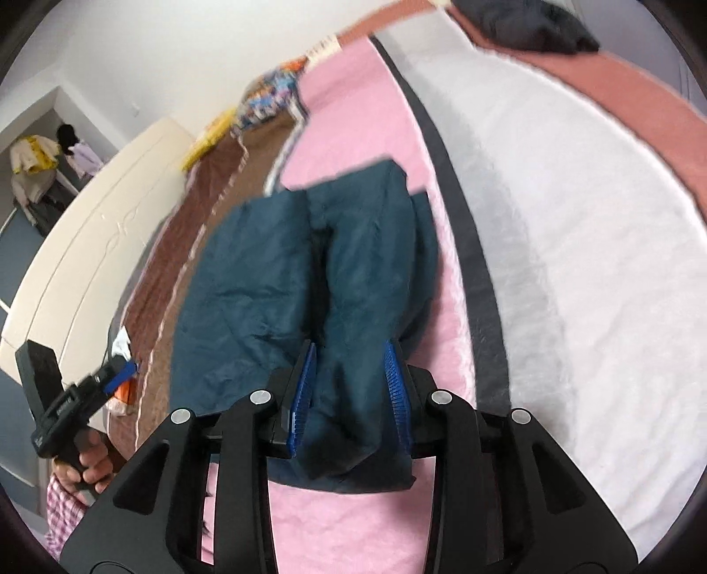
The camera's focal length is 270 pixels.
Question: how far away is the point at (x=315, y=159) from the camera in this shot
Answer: About 514 millimetres

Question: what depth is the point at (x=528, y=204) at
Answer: About 204 millimetres

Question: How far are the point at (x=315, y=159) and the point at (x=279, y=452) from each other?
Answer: About 546 millimetres

